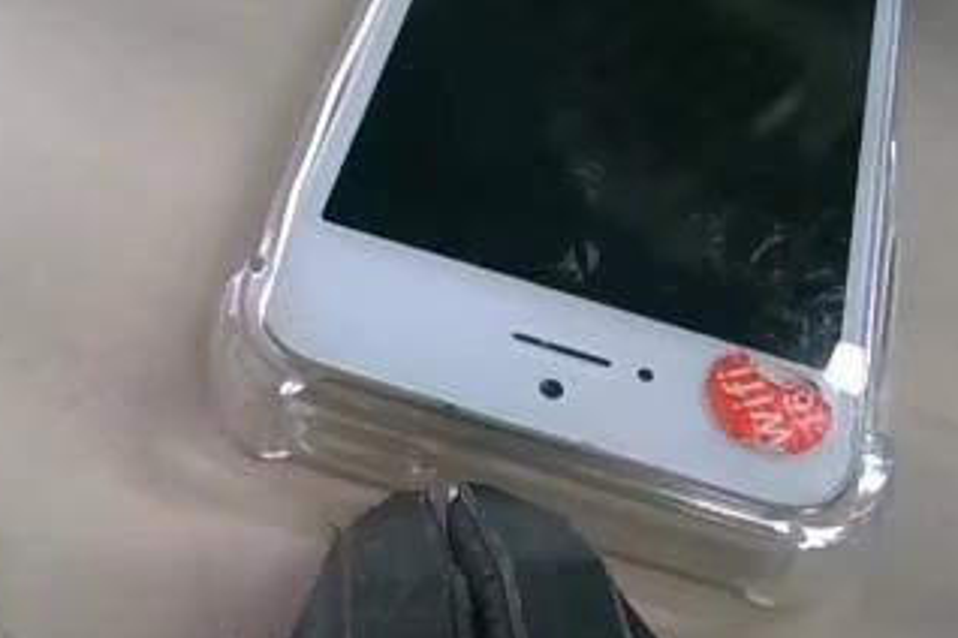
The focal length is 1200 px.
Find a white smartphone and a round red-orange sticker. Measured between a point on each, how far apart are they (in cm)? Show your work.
White smartphone: at (628, 91), depth ≈ 12.0 cm
Round red-orange sticker: at (763, 395), depth ≈ 10.4 cm
Offset in the image plane ≈ 3.3 cm
Depth offset = 12.0 − 10.4 = 1.6 cm
Straight-line distance = √(offset in the image plane² + depth offset²) = √(3.3² + 1.6²) = 3.7 cm
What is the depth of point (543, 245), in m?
0.109
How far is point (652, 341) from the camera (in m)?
0.105
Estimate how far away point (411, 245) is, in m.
0.107
